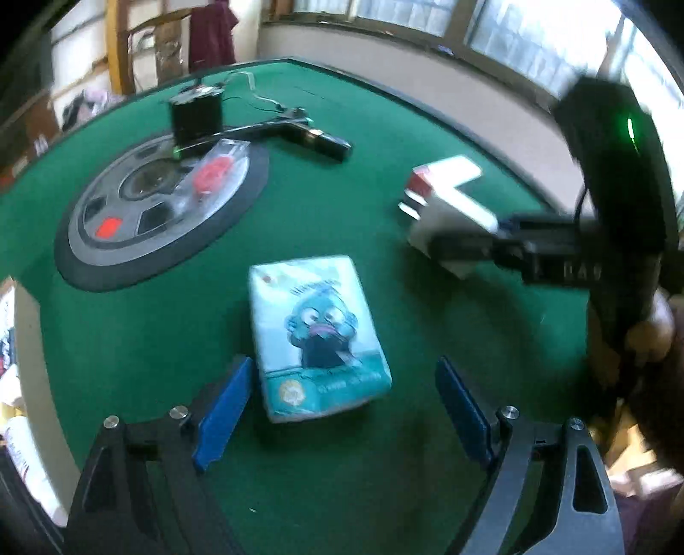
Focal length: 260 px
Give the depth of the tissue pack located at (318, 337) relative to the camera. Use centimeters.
10.6 centimeters
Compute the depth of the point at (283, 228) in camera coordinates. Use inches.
6.5 inches
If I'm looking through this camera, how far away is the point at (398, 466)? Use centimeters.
10.5 centimeters
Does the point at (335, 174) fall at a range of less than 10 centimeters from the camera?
No
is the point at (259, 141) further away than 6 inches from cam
Yes
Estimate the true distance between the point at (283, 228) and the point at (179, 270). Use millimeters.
73 millimeters
